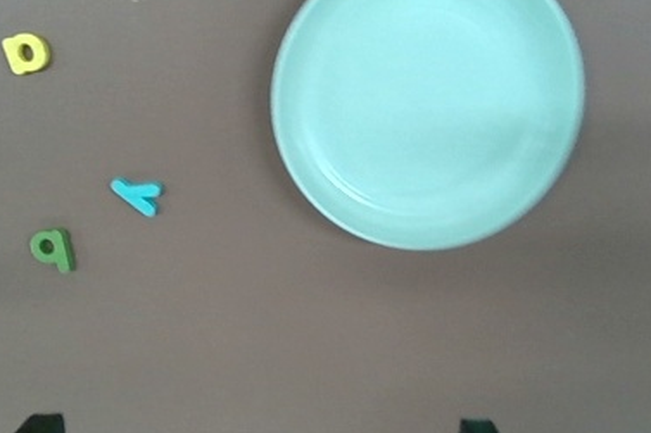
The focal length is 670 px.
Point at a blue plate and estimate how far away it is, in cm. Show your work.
Location: (429, 76)
Endpoints: (271, 95), (582, 95)
Apparent size = 582 - 271 = 311 px
True size ≈ 19.9 cm
Depth = focal length · true size / apparent size = 670 · 19.9 / 311 = 42.9 cm
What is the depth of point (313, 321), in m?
0.497
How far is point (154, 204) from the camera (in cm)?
46.6
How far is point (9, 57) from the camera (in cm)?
43.4
